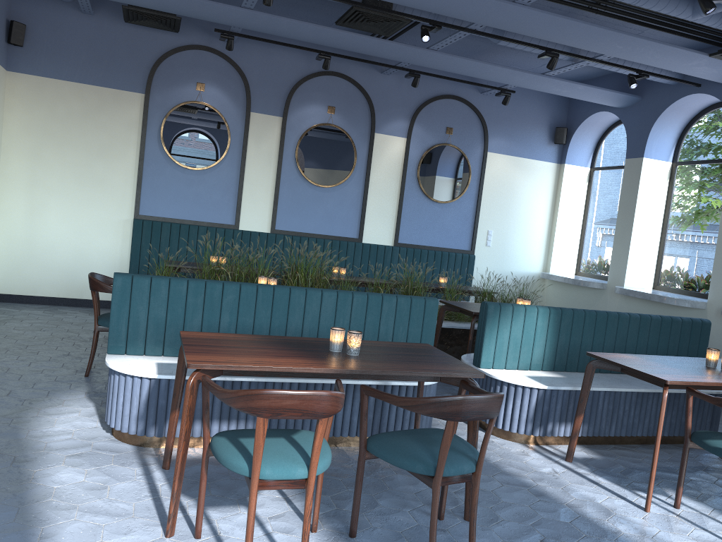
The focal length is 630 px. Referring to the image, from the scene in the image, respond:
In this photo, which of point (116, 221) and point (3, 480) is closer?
point (3, 480)

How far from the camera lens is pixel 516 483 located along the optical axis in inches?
146

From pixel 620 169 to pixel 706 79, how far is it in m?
2.41

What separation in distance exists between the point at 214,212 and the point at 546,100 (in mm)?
5214

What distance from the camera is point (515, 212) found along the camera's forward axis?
9.51m

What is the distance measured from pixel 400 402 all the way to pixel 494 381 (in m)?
2.10

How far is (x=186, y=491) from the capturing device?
3123 mm

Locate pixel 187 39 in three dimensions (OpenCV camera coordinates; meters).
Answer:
(-2.15, -2.87, 7.76)

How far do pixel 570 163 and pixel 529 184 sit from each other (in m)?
0.72

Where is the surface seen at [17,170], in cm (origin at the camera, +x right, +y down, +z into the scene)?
(-403, -118, 732)

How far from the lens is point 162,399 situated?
3.56 m

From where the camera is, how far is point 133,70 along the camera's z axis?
7599 millimetres

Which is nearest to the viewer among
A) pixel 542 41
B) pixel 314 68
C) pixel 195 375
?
pixel 195 375

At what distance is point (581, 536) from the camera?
10.3 ft

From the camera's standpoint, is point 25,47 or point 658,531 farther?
point 25,47

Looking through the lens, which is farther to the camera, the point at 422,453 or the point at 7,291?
the point at 7,291

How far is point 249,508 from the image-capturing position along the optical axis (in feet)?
7.80

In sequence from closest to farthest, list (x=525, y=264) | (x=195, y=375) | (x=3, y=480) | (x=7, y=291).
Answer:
(x=195, y=375), (x=3, y=480), (x=7, y=291), (x=525, y=264)

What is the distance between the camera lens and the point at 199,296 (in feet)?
13.0

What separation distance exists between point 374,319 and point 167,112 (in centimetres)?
482

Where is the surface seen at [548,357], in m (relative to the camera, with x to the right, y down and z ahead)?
(1.46, 0.67, 4.86)

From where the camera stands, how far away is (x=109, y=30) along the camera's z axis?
24.5 feet

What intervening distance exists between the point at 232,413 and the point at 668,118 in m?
6.84
